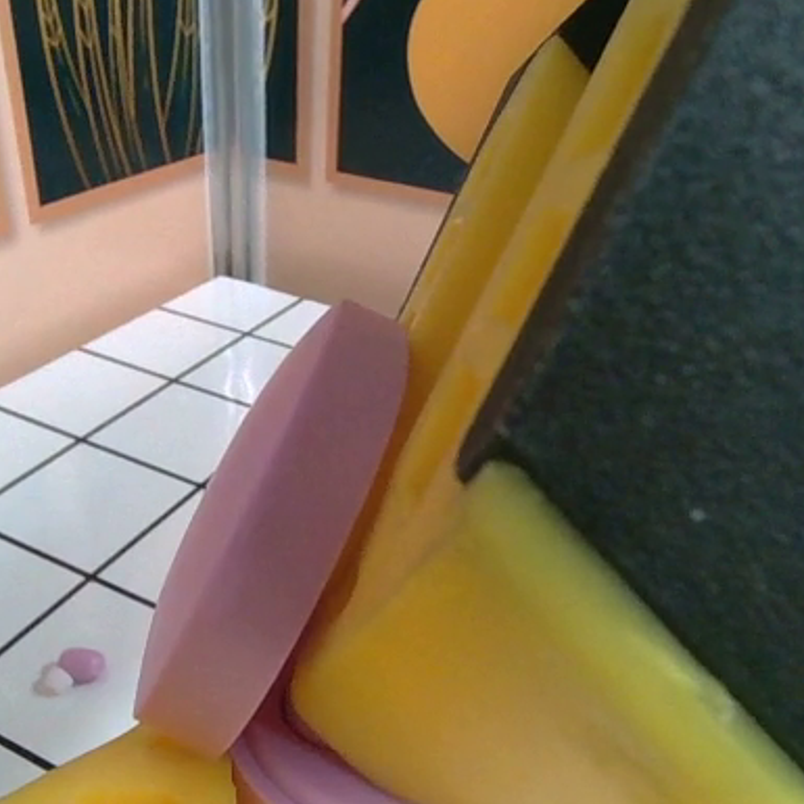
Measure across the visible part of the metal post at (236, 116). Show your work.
Real size ≈ 5.8 cm
Edge pixels: (204, 117), (266, 116)
Size in pixels = √((266 − 204)² + (117 − 116)²) = 62 px
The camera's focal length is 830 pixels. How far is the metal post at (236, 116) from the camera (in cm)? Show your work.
Depth = focal length × real size ÷ size in pixels = 830 × 5.8 ÷ 62 = 77.6 cm
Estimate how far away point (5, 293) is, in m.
0.609
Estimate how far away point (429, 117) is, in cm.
71.7
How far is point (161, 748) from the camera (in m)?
0.072
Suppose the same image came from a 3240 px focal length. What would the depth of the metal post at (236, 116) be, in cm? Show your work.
Depth = focal length × real size ÷ size in pixels = 3240 × 5.8 ÷ 62 = 303.1 cm
